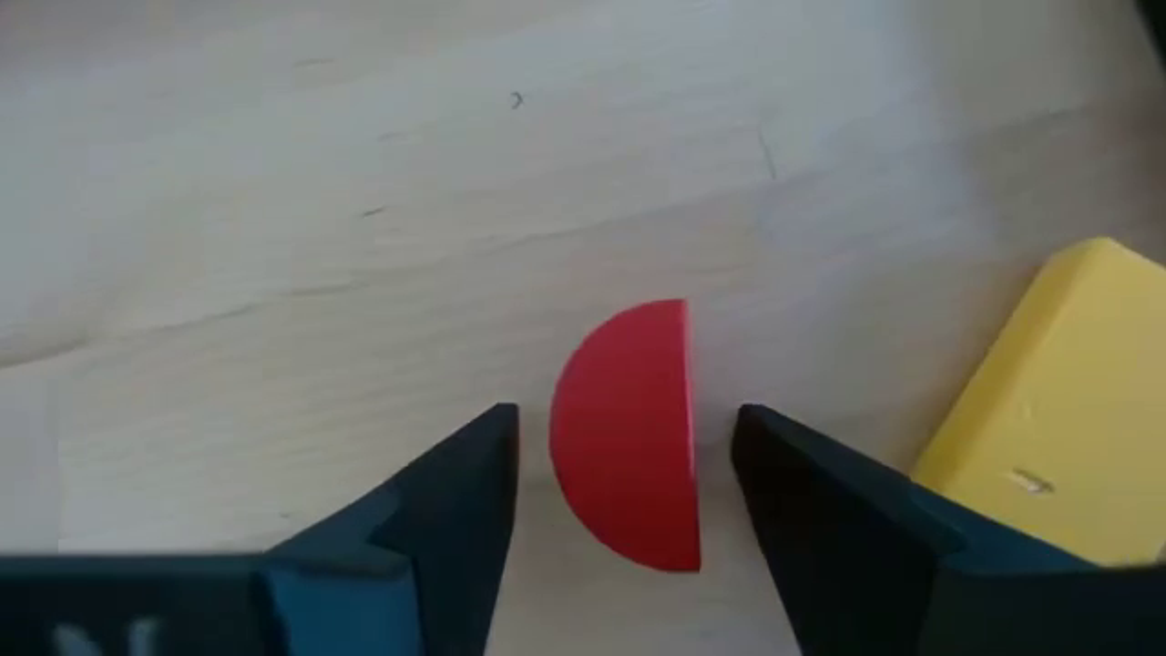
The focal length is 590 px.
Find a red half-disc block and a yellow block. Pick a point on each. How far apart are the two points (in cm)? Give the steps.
Red half-disc block: at (627, 438), depth ~ 8.6 cm
Yellow block: at (1055, 401), depth ~ 8.8 cm
Difference across the image ~ 6.5 cm
Depth difference = 8.8 - 8.6 = 0.2 cm
Straight-line distance = sqrt(difference across the image**2 + depth difference**2) = sqrt(6.5**2 + 0.2**2) = 6.5 cm
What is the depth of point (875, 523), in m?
0.06
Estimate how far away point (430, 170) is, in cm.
11.3
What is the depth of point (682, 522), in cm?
8.4
